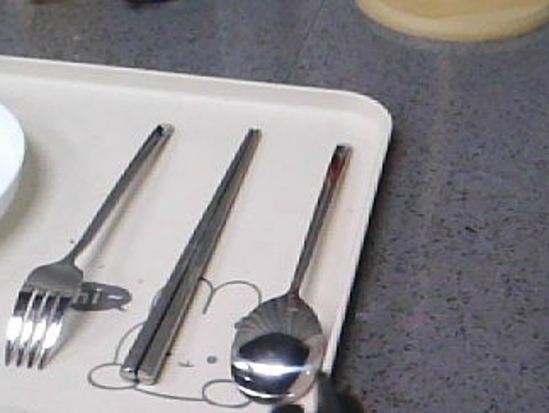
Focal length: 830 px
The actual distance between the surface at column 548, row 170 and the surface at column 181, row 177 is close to 19.7 centimetres.
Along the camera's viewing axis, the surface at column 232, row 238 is 40.7 centimetres out.
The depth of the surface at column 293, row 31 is 58.8 centimetres.
